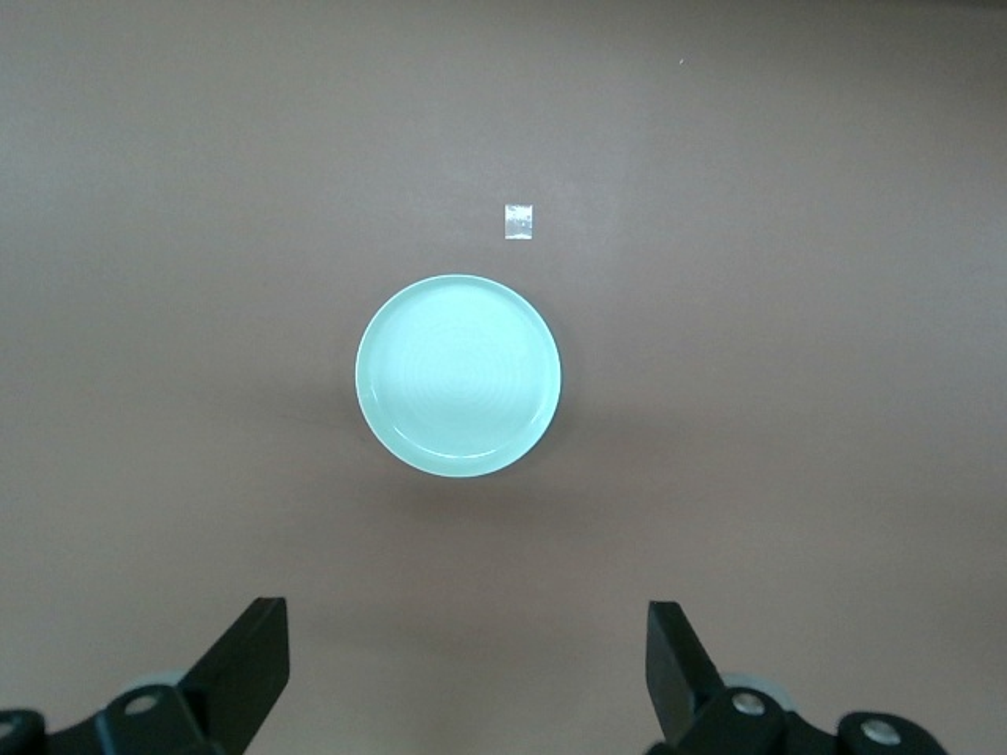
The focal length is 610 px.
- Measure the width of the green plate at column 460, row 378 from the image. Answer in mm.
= 185
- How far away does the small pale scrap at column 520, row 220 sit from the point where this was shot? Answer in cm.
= 54.3
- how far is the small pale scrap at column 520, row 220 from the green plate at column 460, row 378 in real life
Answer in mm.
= 152
